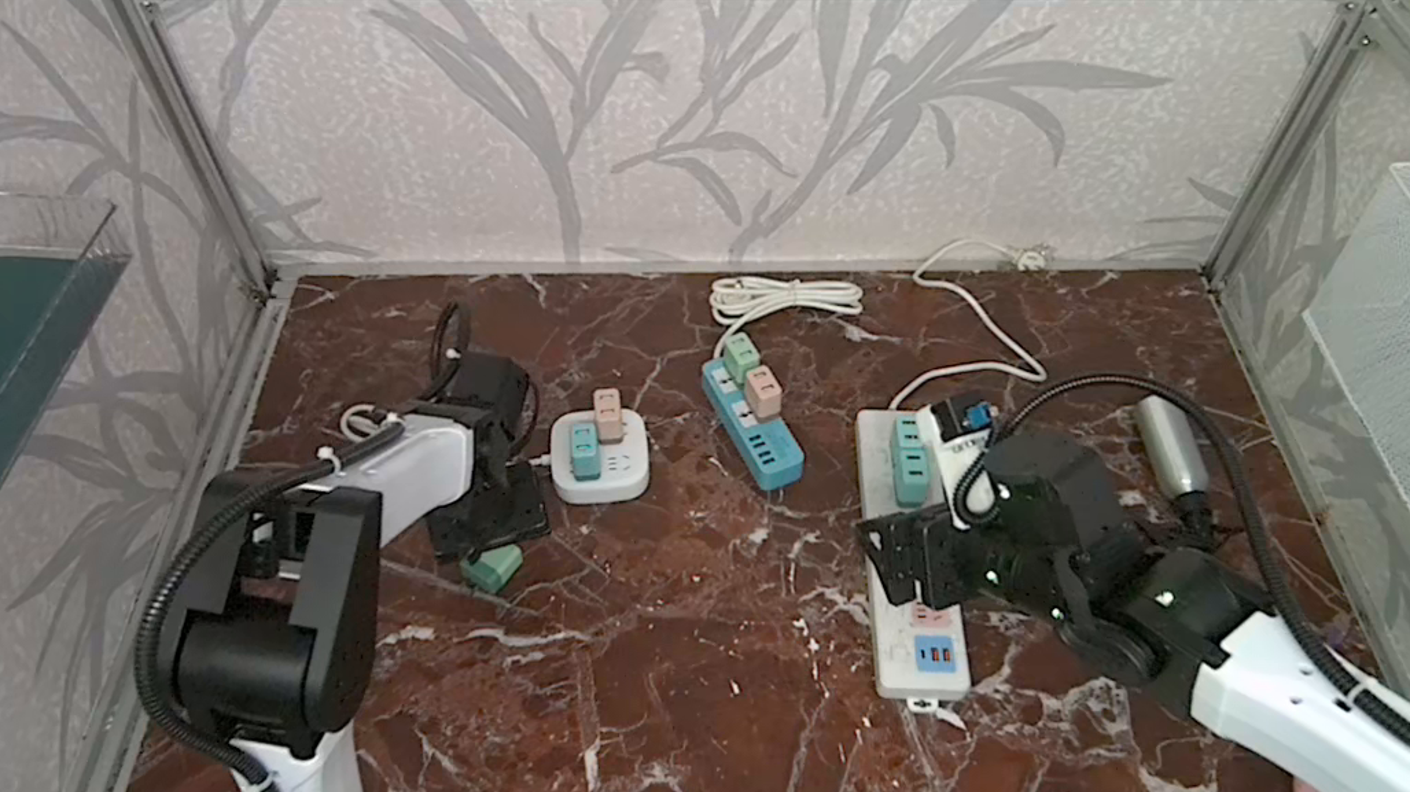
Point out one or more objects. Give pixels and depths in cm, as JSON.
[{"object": "pink plug adapter", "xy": [764, 391], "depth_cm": 103.8}, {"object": "blue power strip", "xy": [765, 450], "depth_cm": 104.8}, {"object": "green plug adapter", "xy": [742, 357], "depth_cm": 107.0}, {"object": "silver hair dryer", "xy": [1174, 452], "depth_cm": 104.3}]
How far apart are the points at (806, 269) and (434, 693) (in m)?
0.663
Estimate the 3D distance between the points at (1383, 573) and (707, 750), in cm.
70.0
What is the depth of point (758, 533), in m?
1.020
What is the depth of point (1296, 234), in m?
1.156
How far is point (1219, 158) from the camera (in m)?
1.175
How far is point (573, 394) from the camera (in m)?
1.132
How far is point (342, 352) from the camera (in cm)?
117.8
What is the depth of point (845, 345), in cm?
118.0
